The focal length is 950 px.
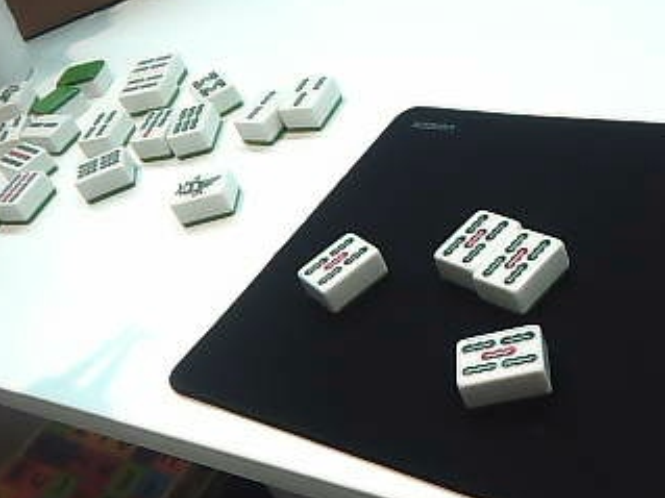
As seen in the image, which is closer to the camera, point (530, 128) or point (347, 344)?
point (347, 344)

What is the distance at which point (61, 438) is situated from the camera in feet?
4.816

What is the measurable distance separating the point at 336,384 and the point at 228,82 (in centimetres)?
38.0

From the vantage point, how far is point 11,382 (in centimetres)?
64.8

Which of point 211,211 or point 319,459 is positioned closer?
point 319,459

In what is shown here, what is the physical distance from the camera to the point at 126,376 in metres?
0.606

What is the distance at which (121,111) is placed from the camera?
86.5cm

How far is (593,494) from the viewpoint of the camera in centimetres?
40.8

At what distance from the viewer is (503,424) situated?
0.458 m

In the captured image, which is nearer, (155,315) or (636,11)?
(155,315)

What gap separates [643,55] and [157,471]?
36.75 inches

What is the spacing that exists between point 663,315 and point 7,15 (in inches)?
31.87

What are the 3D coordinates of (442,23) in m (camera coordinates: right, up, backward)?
(0.093, 0.187, -0.809)

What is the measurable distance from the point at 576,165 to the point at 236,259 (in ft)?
0.777

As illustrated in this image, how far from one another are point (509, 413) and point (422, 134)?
27.8 cm

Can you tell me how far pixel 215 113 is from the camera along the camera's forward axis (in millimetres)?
808

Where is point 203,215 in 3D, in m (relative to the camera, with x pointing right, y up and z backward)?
(-0.095, 0.024, -0.708)

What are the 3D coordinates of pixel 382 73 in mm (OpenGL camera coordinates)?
(41, 141, -782)

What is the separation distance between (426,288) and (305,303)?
0.080 m

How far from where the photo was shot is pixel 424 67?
0.765 m

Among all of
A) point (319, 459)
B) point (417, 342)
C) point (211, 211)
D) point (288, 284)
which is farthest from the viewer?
point (211, 211)

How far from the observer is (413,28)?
82.2cm

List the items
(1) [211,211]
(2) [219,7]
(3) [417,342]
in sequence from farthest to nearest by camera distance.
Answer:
(2) [219,7] → (1) [211,211] → (3) [417,342]
